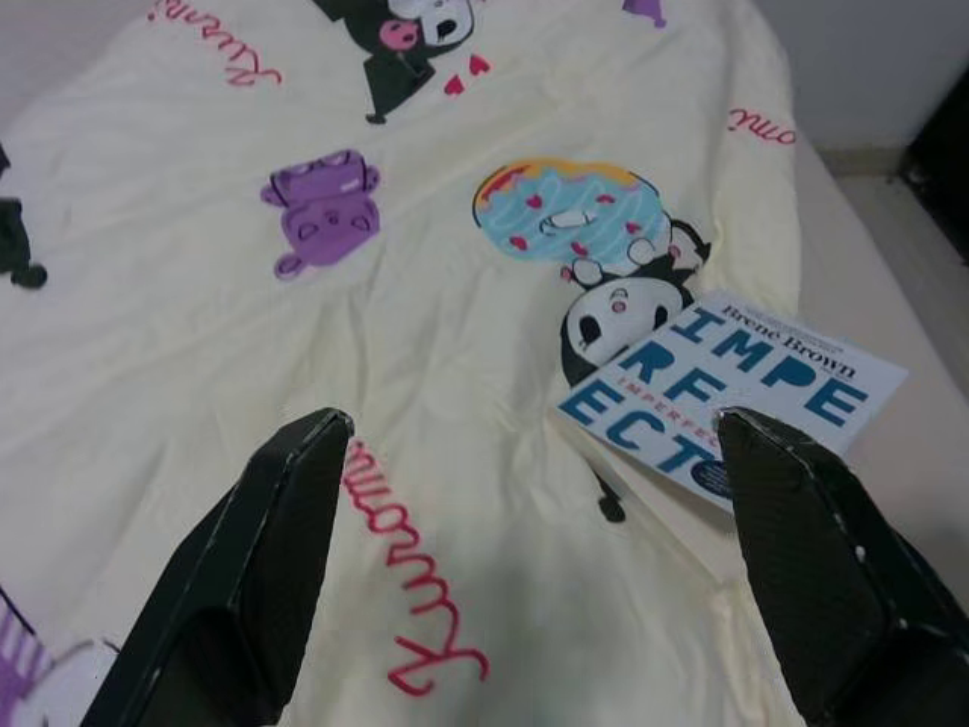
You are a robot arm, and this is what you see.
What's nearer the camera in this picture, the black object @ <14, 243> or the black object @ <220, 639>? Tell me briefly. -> It's the black object @ <220, 639>.
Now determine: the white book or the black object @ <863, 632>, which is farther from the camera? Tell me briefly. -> The more distant is the white book.
